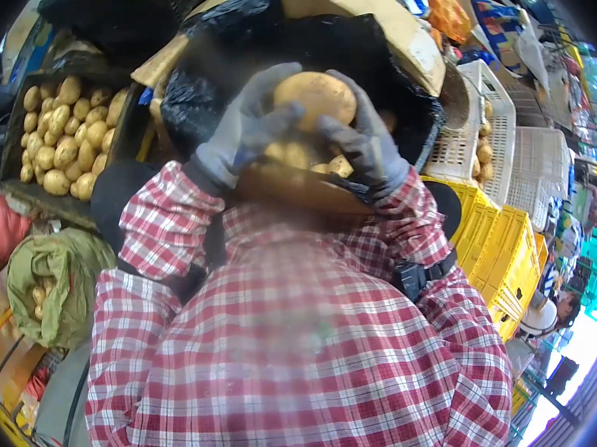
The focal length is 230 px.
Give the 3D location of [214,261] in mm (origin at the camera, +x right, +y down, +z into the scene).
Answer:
(-126, 57, 329)

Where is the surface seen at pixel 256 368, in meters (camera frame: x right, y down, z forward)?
(-0.030, 0.107, 0.143)

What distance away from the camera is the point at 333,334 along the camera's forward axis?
0.174 meters

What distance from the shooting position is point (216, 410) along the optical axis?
0.108m

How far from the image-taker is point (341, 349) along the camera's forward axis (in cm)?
16.4

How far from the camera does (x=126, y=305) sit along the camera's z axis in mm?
182

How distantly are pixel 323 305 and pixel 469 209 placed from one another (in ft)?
1.743

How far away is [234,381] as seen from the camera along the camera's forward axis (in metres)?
0.127

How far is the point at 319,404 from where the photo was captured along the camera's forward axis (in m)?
0.126

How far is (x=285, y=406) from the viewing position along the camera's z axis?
0.391 feet

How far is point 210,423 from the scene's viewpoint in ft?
0.330

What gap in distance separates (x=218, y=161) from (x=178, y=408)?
242 millimetres

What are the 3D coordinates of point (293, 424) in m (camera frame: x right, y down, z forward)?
(-0.002, 0.132, 0.107)

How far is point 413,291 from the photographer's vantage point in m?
0.276
